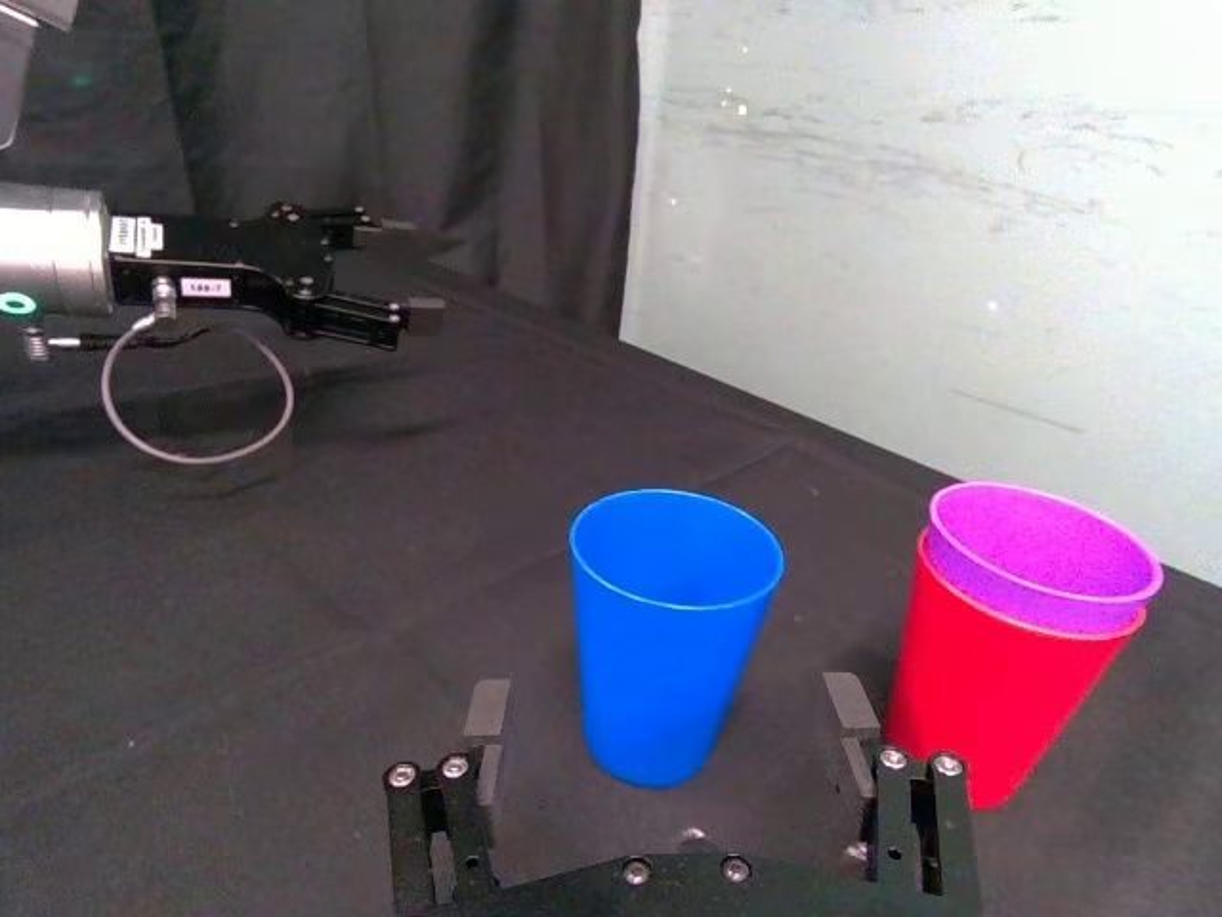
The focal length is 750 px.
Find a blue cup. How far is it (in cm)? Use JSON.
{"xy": [673, 633], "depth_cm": 20.6}
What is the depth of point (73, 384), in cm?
46.7
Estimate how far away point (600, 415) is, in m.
0.501
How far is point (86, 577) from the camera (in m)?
0.309
